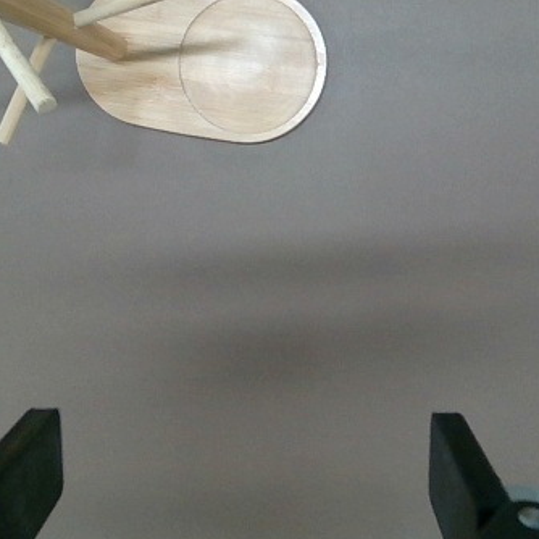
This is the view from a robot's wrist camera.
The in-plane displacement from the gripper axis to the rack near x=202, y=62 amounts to 0.064 m to the left and 0.137 m up.
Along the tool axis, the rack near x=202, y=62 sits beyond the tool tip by 0.390 m.
